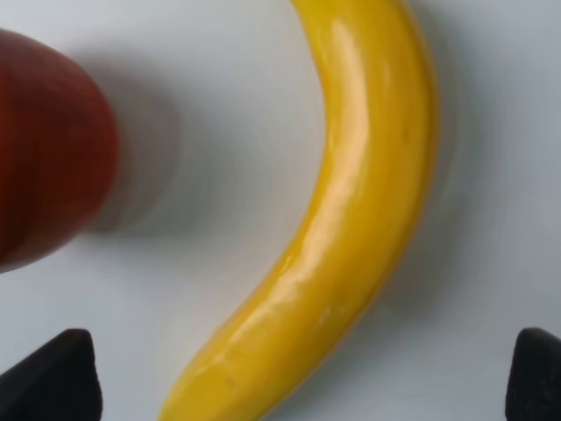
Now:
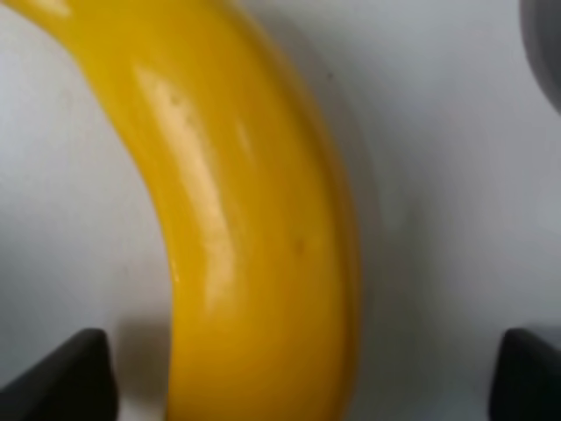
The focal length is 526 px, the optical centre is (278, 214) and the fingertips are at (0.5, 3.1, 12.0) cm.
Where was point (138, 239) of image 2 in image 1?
[282, 117]
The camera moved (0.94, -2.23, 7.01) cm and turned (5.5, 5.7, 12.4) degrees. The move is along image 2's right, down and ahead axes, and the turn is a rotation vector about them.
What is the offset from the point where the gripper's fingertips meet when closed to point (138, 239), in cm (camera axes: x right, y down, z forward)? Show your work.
Match in image 1: (282, 117)
Lens distortion: small
Corrected for the turn = (282, 117) rotated by (-5.5, -5.7, -12.4) degrees = (215, 175)
Parallax in x = 215 - 138 = 77 px
Pixels from centre = 215 - 278 = -63 px
Depth = (focal length * move right - pixels from centre * move ahead) / parallax = (526 * 0.94 - (-63) * 7.01) / 77 = (494.44 - (-441.63)) / 77 = 936.07 / 77 = 12.2 cm
Right of the camera = (x - centre x) * depth / focal length = (138 - 278) * 12.2 / 526 = -3.2 cm
Down from the camera = (y - centre y) * depth / focal length = (239 - 214) * 12.2 / 526 = 0.6 cm
From the fingertips = (right, down, depth) - fingertips = (-3.2, 0.6, 12.2) - (0.5, 3.1, 12.0) = (-3.7, -2.5, 0.2) cm
Between the fingers? no
